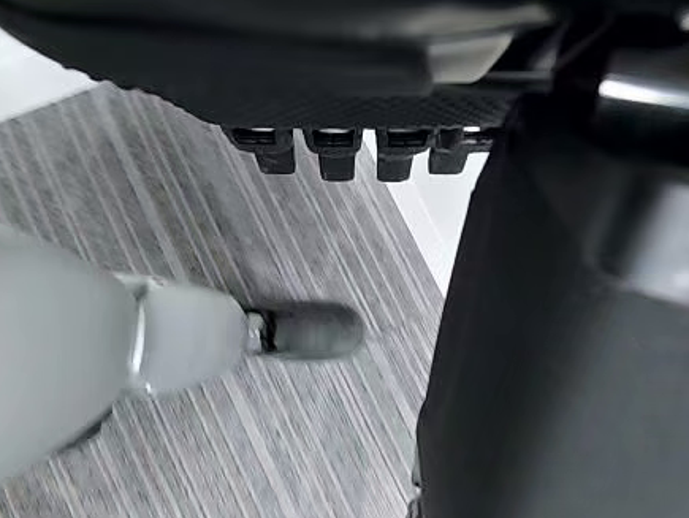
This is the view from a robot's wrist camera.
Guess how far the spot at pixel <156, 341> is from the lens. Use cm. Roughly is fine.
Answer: 27
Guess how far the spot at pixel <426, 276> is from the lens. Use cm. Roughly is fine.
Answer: 60
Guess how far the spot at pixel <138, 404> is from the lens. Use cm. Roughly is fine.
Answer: 57
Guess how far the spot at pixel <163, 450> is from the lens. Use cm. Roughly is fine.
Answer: 56
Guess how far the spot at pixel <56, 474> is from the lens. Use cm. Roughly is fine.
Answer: 56
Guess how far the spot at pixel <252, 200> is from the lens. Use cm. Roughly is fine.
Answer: 60
